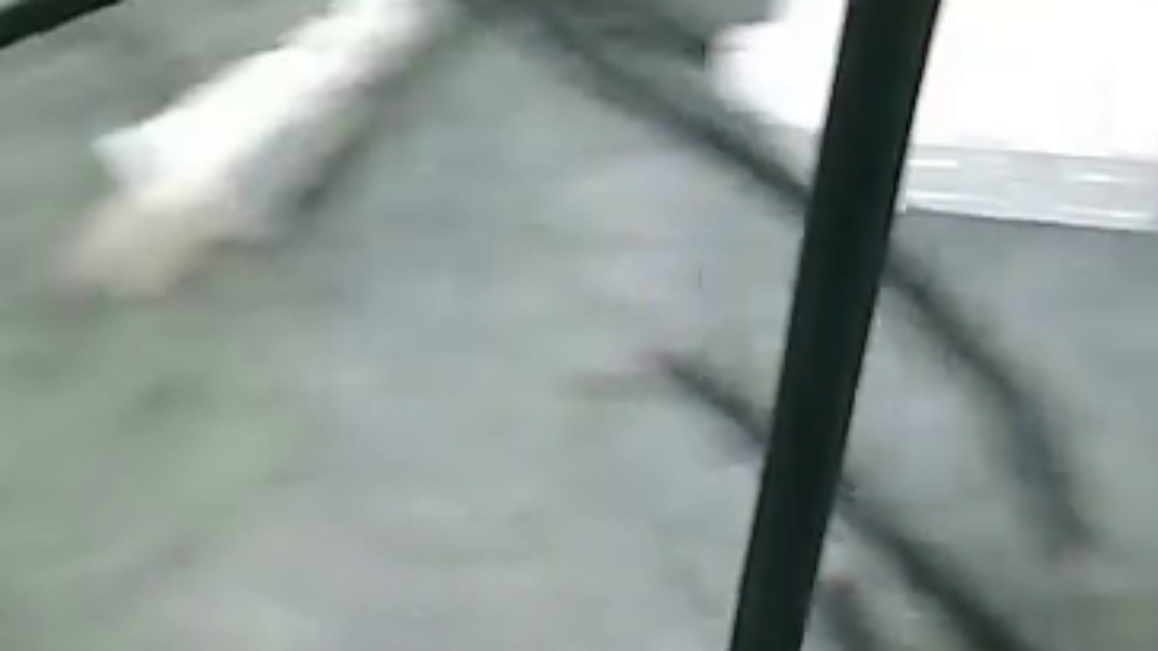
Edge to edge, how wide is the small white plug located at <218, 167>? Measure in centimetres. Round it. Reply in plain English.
That'd be about 2cm.

